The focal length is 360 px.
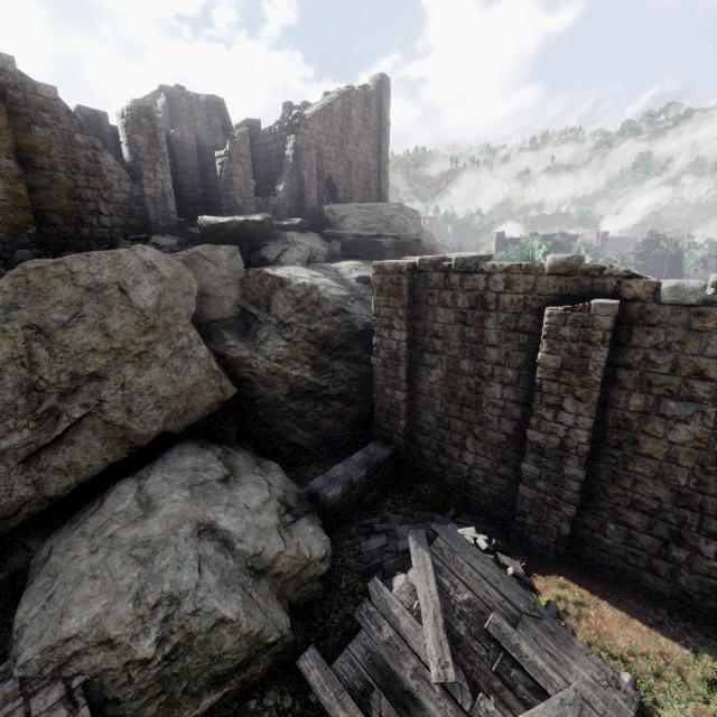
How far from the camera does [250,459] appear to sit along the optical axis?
11.5 m

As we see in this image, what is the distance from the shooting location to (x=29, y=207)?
12.5 metres

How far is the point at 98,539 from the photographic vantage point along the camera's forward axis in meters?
7.75

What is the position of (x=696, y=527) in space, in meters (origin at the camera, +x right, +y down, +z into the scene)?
(7.14, 3.56, 7.58)

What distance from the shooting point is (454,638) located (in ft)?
21.5

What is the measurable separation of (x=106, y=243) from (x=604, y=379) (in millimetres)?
18069

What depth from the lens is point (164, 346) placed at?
1128cm

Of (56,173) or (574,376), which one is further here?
(56,173)

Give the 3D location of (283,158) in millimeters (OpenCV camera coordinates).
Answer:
(-4887, -13117, 23516)

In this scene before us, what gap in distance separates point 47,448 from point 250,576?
641 cm

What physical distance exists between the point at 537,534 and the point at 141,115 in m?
20.8

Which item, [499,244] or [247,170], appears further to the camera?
[499,244]

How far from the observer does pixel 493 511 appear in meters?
10.7

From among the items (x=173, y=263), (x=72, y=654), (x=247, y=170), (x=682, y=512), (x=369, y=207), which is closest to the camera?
(x=72, y=654)

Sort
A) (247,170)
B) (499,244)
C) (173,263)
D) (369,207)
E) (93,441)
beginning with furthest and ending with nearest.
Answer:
(499,244) > (369,207) > (247,170) > (173,263) > (93,441)

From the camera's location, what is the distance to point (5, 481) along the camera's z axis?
855cm

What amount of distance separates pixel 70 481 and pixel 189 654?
19.6 feet

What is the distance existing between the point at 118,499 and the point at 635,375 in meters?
12.4

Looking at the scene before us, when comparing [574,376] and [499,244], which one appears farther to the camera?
[499,244]

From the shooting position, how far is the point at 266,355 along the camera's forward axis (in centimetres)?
1273

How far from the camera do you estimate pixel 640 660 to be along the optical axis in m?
7.03

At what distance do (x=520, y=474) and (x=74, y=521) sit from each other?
1161 cm

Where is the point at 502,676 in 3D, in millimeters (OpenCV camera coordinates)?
(2497, 5509, 6219)
